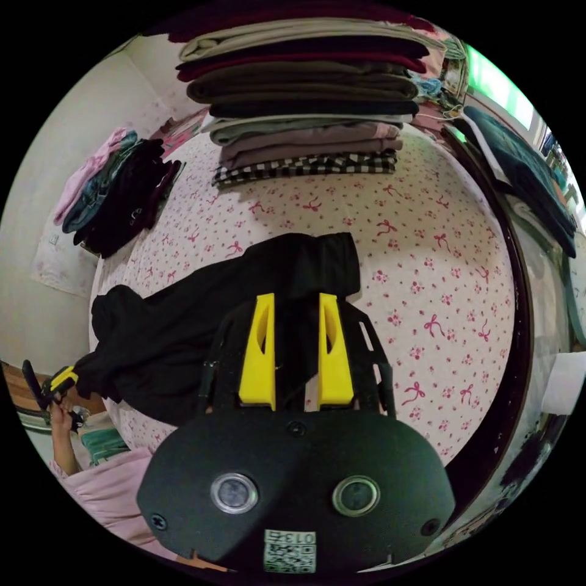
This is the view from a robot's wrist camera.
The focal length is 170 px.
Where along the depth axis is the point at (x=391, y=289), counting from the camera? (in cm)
That's 20 cm.
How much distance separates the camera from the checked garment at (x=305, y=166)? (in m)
Looks like 0.26 m.
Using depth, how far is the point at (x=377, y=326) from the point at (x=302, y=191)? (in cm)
About 25 cm, straight-line.
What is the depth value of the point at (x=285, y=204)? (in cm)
Approximately 27 cm.
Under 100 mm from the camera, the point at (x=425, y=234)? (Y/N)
N
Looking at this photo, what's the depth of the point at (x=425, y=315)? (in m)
The point at (x=425, y=315) sits about 0.18 m away.
